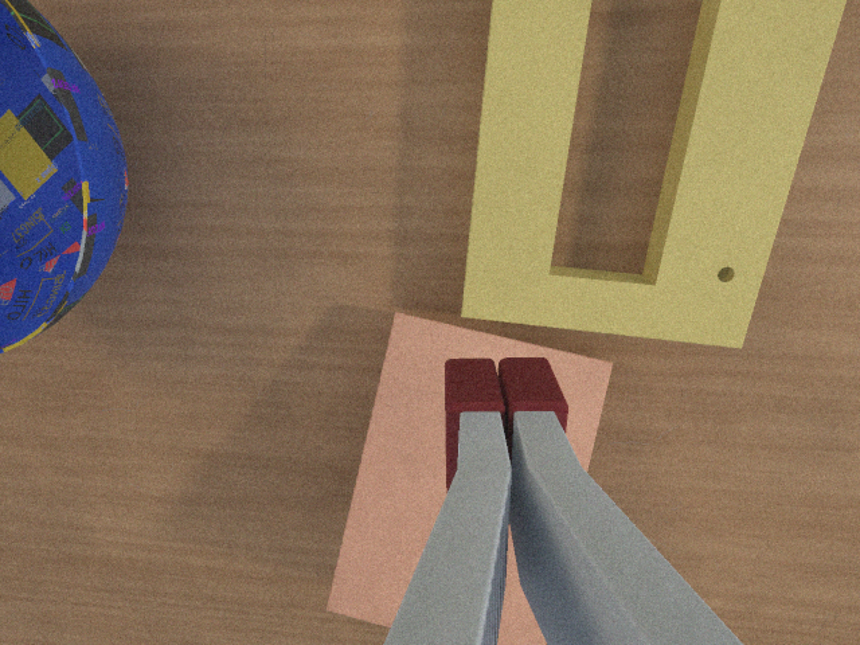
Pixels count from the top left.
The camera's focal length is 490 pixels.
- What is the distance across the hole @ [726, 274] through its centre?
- 0.6 centimeters
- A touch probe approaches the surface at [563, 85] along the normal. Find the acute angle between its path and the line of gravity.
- 0 deg
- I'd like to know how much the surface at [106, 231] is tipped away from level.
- 73 deg
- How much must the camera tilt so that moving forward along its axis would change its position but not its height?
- 70 deg
